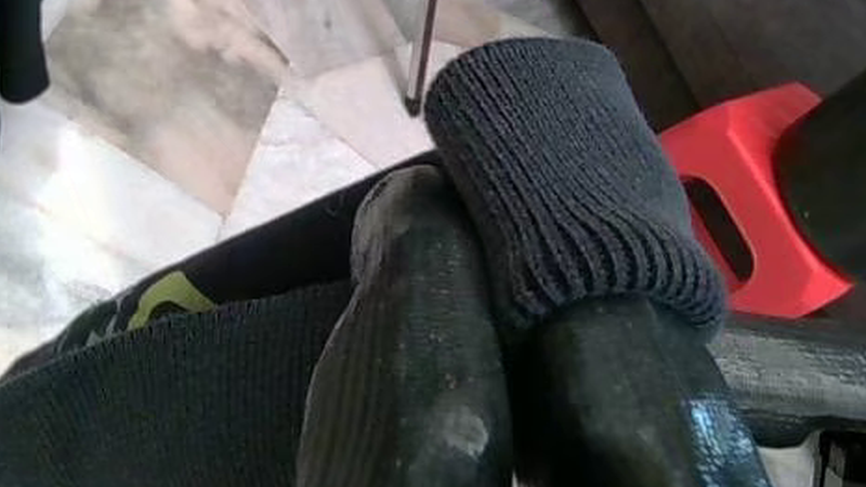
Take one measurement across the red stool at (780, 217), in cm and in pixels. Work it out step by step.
Real size: about 28.0 cm
Edge pixels: (732, 98), (817, 308)
Size in pixels = sqrt((817 - 732)^2 + (308 - 98)^2) = 227 px
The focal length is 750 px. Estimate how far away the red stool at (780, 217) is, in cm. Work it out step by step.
Distance = focal length * real size / size in pixels = 750 * 28.0 / 227 = 92.5 cm
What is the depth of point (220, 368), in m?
0.110
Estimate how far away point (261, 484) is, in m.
0.108
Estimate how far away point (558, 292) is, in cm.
6.4
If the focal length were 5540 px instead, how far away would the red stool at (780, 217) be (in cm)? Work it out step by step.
Distance = focal length * real size / size in pixels = 5540 * 28.0 / 227 = 683.3 cm
